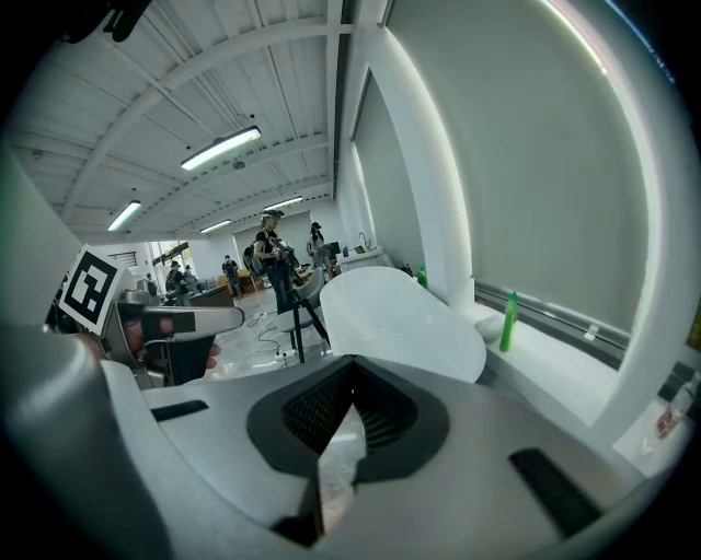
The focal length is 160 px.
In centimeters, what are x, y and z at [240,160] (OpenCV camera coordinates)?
(-188.4, -197.4, 211.8)

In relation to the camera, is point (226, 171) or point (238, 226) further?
point (238, 226)

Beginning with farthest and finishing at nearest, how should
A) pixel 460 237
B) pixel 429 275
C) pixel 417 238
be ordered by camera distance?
pixel 417 238
pixel 429 275
pixel 460 237

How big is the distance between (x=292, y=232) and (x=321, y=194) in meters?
1.366

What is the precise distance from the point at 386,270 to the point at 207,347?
1.361 meters

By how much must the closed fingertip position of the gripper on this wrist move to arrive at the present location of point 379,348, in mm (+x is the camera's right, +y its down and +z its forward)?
(212, 489, 1093)

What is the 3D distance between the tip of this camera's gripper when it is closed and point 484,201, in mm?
864

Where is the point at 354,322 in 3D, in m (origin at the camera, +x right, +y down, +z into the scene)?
(0.014, 0.370, 1.343)

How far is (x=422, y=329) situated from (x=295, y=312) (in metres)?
0.887

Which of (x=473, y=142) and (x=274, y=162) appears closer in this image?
(x=473, y=142)

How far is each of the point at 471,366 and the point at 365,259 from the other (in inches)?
56.04

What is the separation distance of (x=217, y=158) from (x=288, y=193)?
225.2 centimetres

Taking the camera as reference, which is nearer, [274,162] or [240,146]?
[240,146]

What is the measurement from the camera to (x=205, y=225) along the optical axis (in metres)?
3.869

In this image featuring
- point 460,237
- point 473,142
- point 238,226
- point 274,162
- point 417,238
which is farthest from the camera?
point 238,226

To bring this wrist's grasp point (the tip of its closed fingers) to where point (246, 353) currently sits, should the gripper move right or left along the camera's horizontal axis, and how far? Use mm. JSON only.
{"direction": "left", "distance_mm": 1255}

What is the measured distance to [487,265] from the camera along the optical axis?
0.672 meters

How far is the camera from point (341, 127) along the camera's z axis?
1.986 m

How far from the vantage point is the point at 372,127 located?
4.570 feet

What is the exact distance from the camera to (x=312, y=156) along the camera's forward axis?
2.867 metres

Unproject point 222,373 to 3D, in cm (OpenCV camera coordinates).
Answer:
(-140.0, 103.9, 136.8)

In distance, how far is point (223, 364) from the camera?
151.0cm

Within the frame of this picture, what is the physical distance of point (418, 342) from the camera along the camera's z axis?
1.034 m

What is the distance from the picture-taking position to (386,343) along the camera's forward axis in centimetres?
123.2

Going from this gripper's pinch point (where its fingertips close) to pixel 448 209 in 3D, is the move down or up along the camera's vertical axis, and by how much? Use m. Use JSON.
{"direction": "up", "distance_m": 0.394}

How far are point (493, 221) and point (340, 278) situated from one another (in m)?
1.140

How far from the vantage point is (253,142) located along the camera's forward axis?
1886mm
